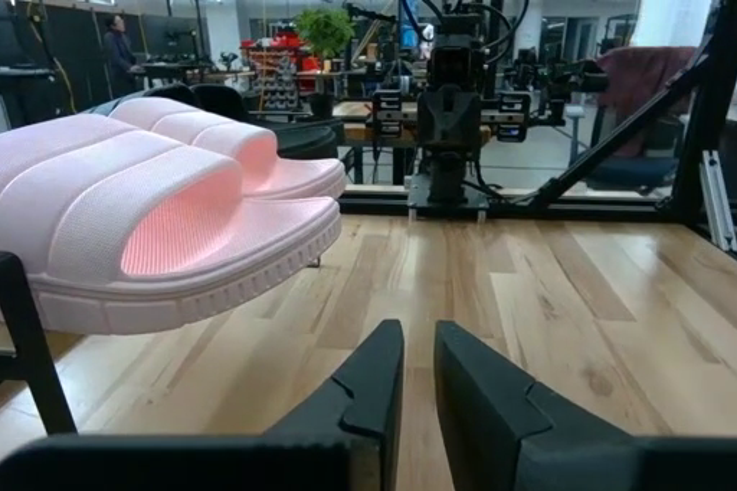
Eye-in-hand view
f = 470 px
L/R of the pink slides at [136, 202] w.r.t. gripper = left
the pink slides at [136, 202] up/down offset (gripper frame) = 0.8 in up
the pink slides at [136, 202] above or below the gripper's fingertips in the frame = above
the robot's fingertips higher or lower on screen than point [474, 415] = higher
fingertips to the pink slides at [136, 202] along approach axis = 2.5 in
